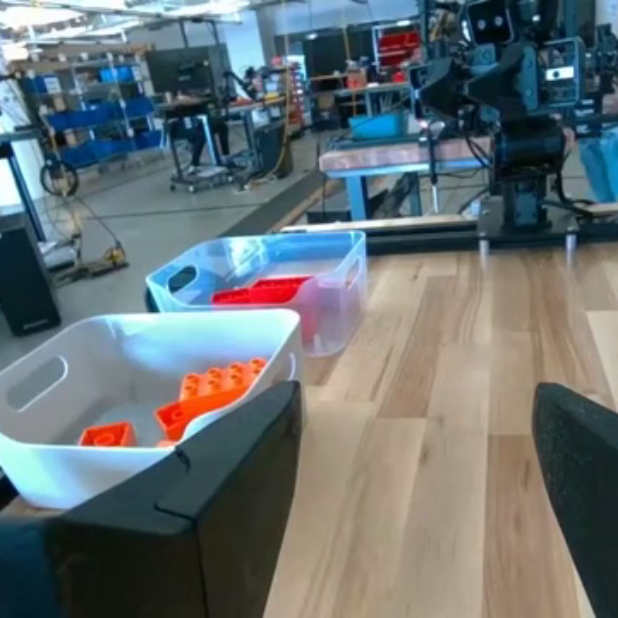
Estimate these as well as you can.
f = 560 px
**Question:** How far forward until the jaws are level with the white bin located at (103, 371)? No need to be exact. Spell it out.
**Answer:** Thirty-two centimetres.

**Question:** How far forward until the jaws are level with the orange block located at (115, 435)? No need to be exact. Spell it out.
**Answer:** Twenty-four centimetres.

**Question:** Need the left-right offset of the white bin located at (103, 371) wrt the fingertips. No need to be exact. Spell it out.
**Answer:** Twenty-four centimetres left.

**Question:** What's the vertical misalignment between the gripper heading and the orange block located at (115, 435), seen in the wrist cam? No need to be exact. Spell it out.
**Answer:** Sixteen centimetres down.

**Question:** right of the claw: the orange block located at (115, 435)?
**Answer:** No.

